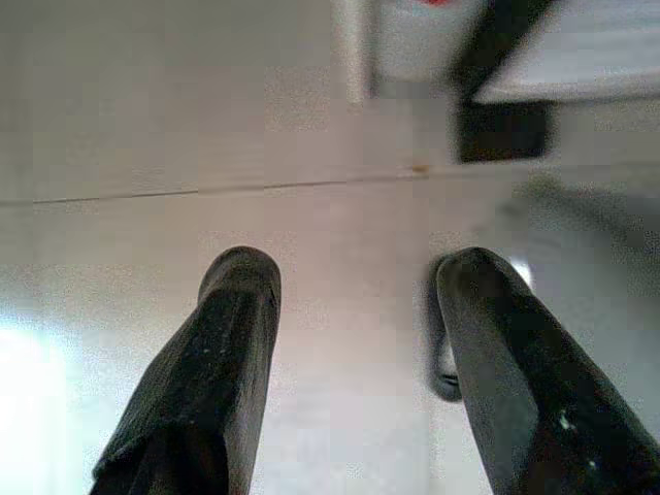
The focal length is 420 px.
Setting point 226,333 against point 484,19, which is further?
point 484,19

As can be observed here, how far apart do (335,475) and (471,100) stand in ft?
1.83

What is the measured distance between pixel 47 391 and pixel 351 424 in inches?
18.19

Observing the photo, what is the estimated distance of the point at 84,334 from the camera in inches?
24.41

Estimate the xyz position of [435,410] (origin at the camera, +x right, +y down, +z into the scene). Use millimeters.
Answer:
(147, 234, 590)

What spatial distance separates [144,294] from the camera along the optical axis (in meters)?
0.61

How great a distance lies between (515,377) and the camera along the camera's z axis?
65 millimetres

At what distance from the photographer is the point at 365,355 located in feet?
1.94

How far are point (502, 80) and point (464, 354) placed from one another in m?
0.48

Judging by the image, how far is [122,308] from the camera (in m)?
0.61

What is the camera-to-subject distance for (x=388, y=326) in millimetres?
589

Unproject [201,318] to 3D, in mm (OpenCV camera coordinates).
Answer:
(-21, 12, 69)

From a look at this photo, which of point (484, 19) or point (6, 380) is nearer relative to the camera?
point (484, 19)

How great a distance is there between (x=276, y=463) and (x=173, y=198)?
41.5 centimetres

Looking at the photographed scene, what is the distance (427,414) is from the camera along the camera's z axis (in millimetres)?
591

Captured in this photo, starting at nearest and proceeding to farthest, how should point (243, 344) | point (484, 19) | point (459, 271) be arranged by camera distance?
1. point (243, 344)
2. point (459, 271)
3. point (484, 19)

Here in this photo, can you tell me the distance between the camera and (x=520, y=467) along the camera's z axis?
65mm

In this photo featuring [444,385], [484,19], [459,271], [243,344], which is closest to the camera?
[243,344]

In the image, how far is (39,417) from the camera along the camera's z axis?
2.084 ft

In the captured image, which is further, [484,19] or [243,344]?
[484,19]

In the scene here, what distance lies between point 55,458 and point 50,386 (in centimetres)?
11.5

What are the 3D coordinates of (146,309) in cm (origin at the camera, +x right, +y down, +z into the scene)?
(-27.0, 9.3, 60.9)

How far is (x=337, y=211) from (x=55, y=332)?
0.46 meters
